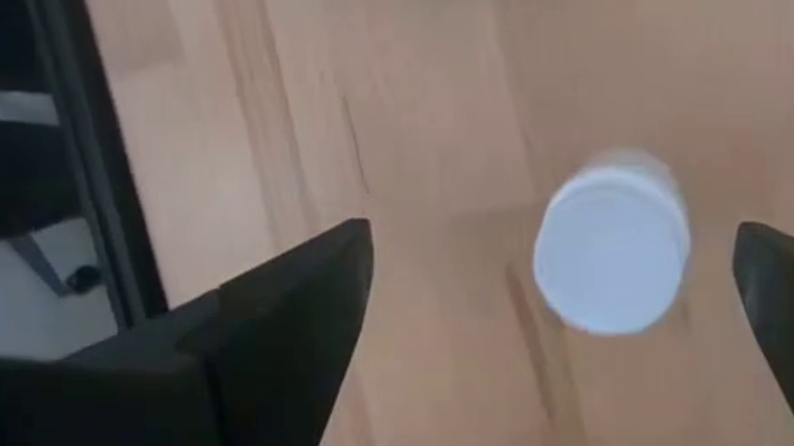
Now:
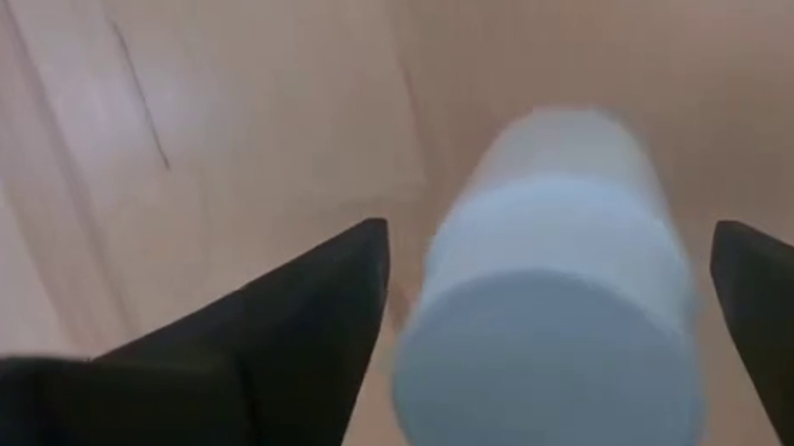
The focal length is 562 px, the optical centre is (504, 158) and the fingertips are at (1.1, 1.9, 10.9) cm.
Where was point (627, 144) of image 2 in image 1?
[660, 170]
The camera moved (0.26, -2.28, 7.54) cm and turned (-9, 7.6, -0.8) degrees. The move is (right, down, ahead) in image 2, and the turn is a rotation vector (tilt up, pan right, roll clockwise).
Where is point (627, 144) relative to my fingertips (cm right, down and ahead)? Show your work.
Same point in image 1: (660, 170)
Lens distortion: small
With the camera's turn undone = (660, 170) rotated by (9, -7.6, 0.8) degrees = (583, 84)
Disparity in y = 84 - 144 = -60 px
Pixels from centre = 84 - 158 = -74 px
Depth = (focal length * move down - pixels from centre * move ahead) / disparity = (562 * (-2.28) - (-74) * 7.54) / (-60) = (-1281.36 - (-557.96)) / (-60) = -723.4 / (-60) = 12.1 cm
Right of the camera = (x - centre x) * depth / focal length = (627 - 504) * 12.1 / 562 = 2.6 cm
Down from the camera = (y - centre y) * depth / focal length = (144 - 158) * 12.1 / 562 = -0.3 cm
From the fingertips = (right, down, depth) - fingertips = (2.6, -0.3, 12.1) - (1.1, 1.9, 10.9) = (1.5, -2.2, 1.2) cm
Between the fingers? no
